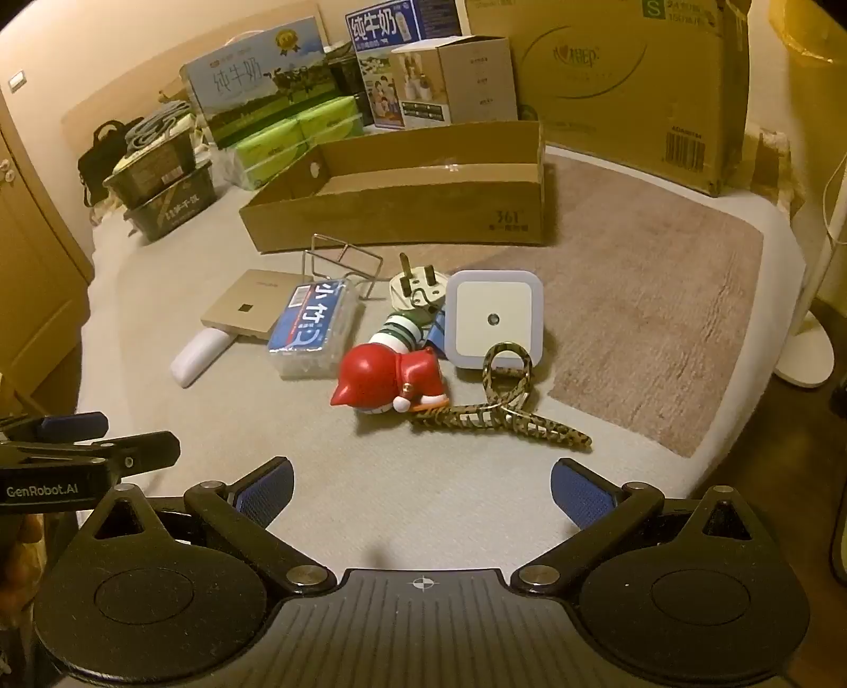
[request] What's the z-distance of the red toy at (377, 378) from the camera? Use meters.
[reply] Depth: 0.239 m.
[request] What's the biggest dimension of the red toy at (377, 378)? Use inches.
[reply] About 2.5 in, I think.
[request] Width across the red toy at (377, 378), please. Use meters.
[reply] About 0.039 m, judging by the image.
